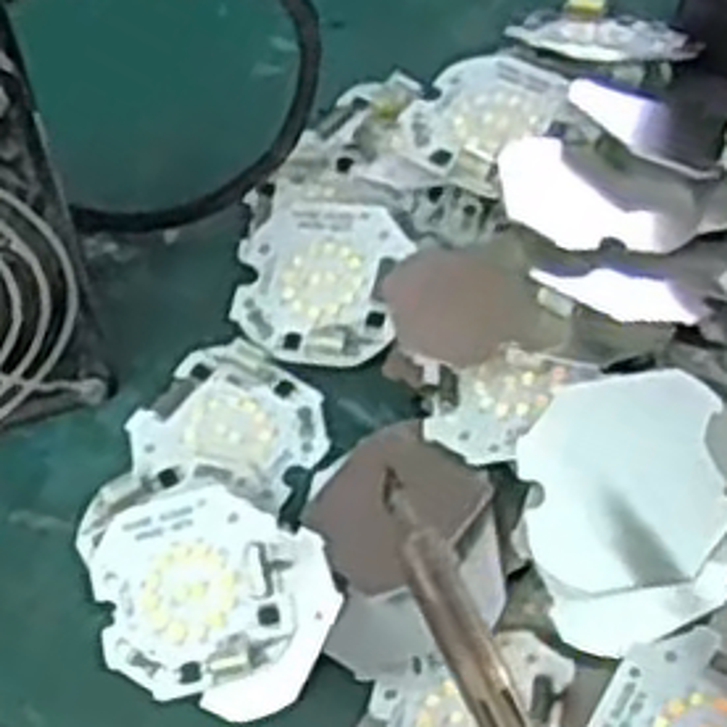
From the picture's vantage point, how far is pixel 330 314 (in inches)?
16.29

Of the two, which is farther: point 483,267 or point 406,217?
point 406,217

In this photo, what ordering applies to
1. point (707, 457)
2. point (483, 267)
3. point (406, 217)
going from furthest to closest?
point (406, 217), point (483, 267), point (707, 457)

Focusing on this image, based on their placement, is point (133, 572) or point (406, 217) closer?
point (133, 572)

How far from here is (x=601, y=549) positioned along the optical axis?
1.158 ft

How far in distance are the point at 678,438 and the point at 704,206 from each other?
0.240 ft

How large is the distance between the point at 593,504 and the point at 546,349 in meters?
0.04

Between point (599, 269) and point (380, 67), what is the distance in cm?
12.5

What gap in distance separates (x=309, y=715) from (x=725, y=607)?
98 millimetres

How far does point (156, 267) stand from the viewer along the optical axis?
43.5 cm

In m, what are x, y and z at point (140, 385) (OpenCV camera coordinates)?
(-0.058, 0.006, 0.411)

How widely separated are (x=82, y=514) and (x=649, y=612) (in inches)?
5.62

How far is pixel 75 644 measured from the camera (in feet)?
1.22

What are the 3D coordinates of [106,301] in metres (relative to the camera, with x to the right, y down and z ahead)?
(-0.070, -0.017, 0.431)

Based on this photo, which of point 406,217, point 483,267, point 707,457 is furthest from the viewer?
point 406,217

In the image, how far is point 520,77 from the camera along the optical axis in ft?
1.42

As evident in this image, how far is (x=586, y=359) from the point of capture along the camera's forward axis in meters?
0.37

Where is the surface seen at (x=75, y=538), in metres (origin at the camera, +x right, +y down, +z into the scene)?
(-0.072, 0.044, 0.387)

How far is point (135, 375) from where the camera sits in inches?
16.27

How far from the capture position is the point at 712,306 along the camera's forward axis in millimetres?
366

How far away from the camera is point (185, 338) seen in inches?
16.54

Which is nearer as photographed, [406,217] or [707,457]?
[707,457]

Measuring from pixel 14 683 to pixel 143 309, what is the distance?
11.1cm
